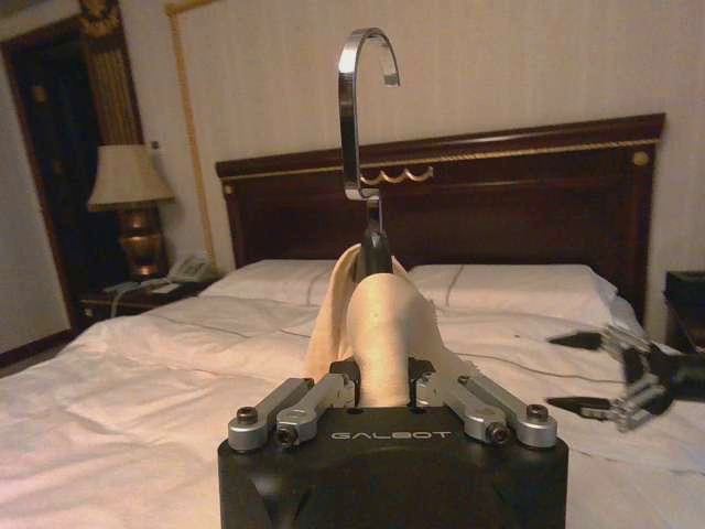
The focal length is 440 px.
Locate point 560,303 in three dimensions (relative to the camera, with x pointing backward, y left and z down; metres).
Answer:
(-1.321, -0.629, 0.102)

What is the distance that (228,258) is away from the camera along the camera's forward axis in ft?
8.23

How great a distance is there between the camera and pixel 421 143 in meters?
1.82

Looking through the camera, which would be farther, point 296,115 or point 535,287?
point 296,115

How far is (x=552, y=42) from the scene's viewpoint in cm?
159.1

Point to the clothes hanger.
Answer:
(349, 123)

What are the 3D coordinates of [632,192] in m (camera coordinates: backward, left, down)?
(-1.545, -0.999, -0.279)

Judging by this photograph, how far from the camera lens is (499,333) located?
1081 millimetres

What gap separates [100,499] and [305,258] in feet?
5.17

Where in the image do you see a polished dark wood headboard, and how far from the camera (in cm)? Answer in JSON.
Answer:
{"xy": [496, 203], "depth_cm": 176.3}

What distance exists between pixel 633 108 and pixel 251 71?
5.509 feet

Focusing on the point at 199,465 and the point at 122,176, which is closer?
the point at 199,465

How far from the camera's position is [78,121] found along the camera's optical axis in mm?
3092

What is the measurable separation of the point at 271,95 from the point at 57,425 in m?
1.70

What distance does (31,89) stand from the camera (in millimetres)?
2982

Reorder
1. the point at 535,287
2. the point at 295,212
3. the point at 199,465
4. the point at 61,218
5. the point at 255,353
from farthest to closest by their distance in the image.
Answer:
the point at 61,218, the point at 295,212, the point at 535,287, the point at 255,353, the point at 199,465

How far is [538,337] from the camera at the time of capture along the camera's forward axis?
1047mm

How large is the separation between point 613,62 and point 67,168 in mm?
3439

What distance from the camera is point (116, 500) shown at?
0.71m
